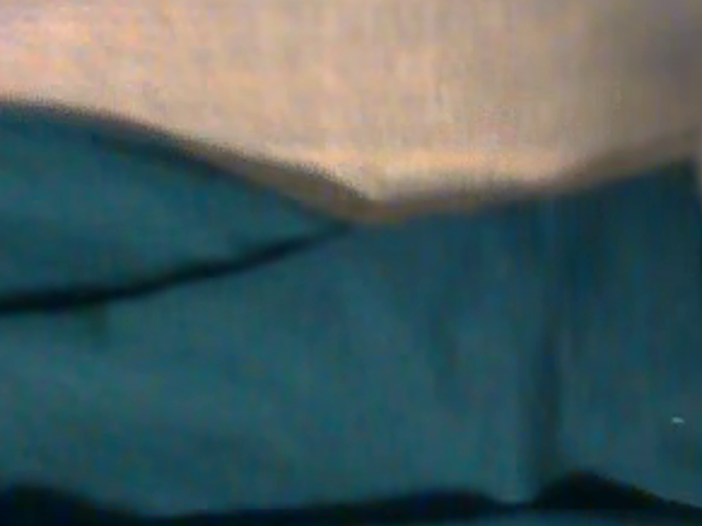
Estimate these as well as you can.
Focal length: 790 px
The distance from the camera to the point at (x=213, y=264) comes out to 0.27 m.
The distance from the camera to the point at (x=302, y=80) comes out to 0.27 m.
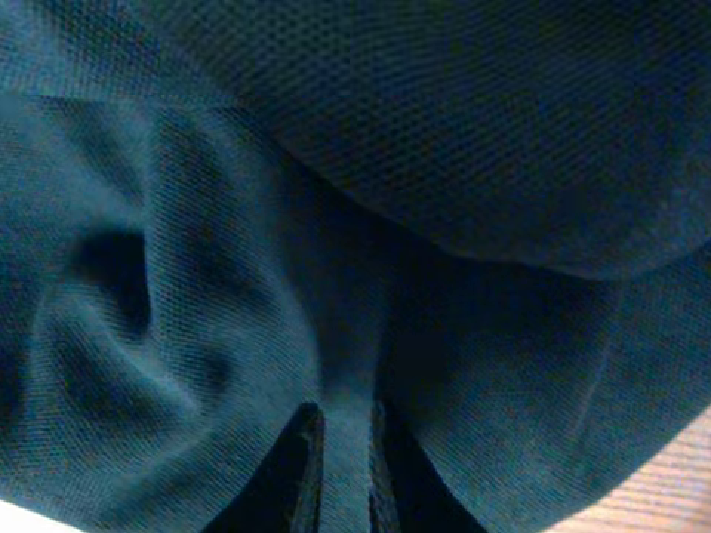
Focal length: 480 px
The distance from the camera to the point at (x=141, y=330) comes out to 0.10 m.
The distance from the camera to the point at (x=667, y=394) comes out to 0.10 m.
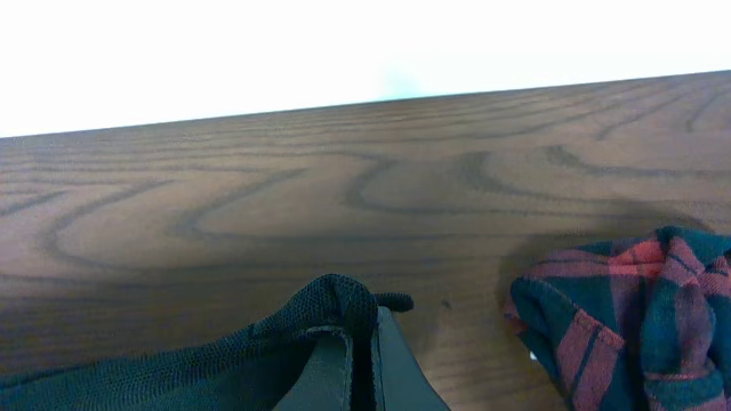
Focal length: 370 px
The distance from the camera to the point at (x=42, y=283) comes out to 0.27 m.
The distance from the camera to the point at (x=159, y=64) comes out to 0.29 m.
